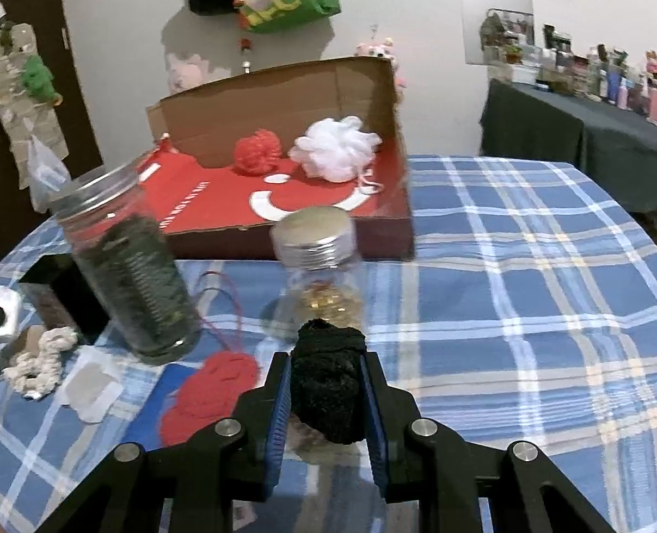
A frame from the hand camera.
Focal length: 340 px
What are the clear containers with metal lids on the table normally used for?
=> Storing small items or food
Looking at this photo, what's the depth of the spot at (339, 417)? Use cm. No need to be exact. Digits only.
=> 11
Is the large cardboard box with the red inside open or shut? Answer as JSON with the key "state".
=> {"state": "open"}
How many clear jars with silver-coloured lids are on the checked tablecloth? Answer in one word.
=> Two
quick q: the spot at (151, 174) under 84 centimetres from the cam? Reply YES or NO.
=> YES.
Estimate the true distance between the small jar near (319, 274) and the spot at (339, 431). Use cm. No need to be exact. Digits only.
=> 8
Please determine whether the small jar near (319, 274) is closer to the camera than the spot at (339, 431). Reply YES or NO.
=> NO.
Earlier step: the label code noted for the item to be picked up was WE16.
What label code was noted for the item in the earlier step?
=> WE16
